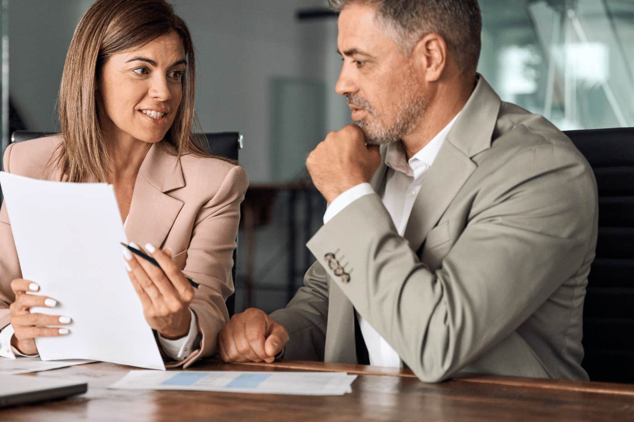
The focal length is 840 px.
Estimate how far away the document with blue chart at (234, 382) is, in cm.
107.0
